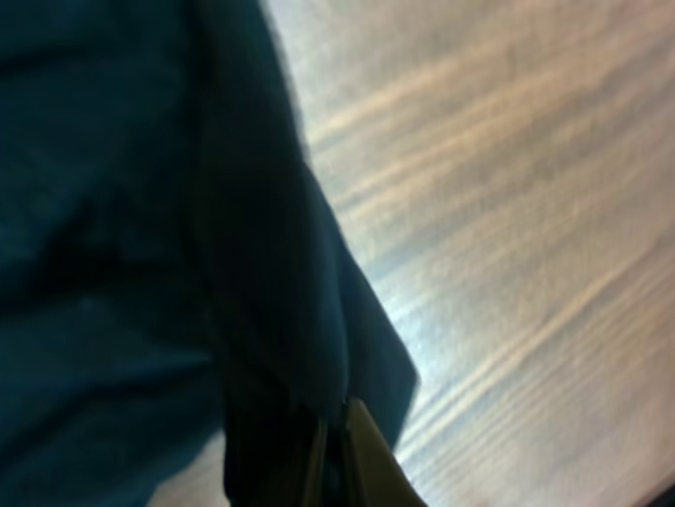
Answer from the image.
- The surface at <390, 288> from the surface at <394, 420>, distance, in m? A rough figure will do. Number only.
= 0.08
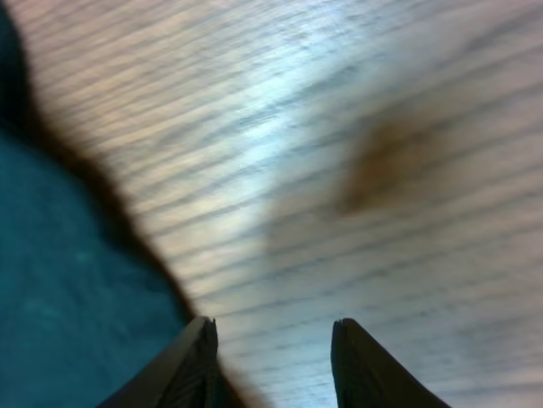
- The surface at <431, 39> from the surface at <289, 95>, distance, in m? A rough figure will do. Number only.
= 0.05
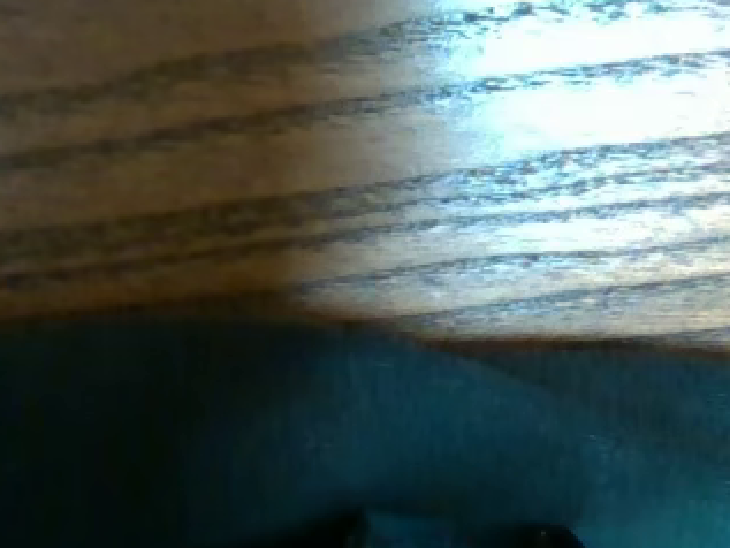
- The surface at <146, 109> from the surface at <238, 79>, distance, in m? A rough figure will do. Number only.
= 0.01
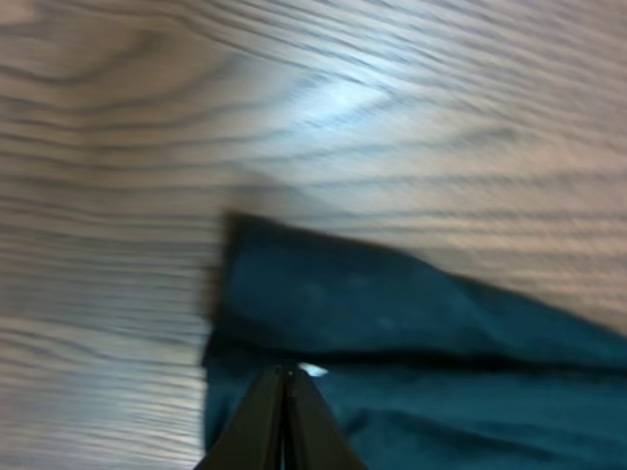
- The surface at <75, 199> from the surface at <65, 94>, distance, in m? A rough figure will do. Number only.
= 0.04
